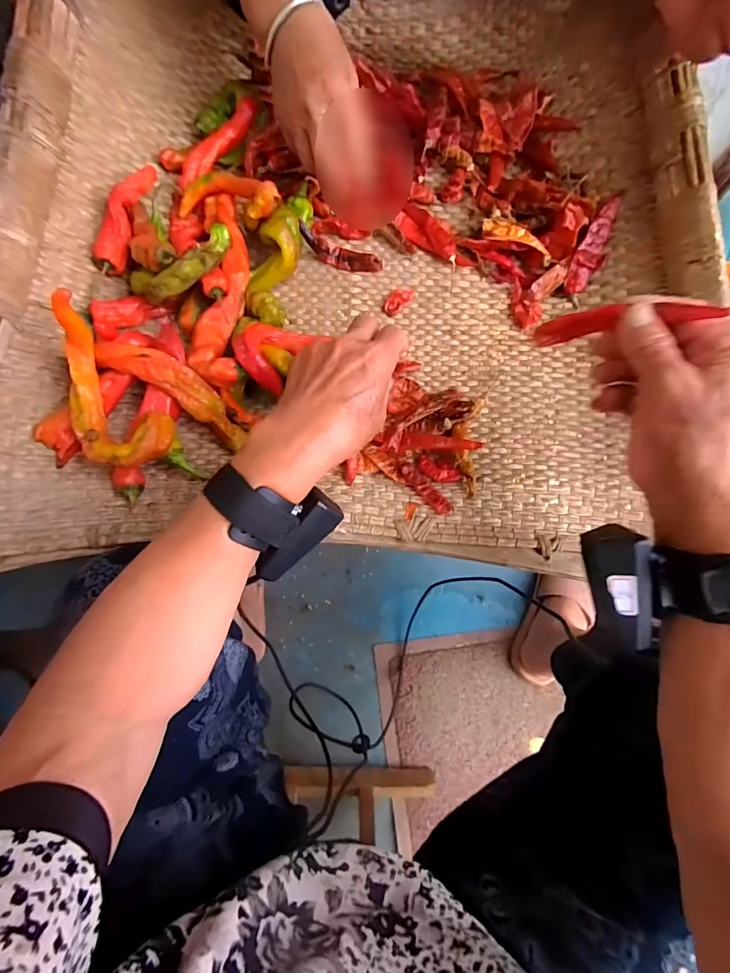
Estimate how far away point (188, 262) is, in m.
0.36
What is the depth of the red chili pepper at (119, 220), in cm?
39.0
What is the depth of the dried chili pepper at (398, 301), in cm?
42.6
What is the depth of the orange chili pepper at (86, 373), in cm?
31.9
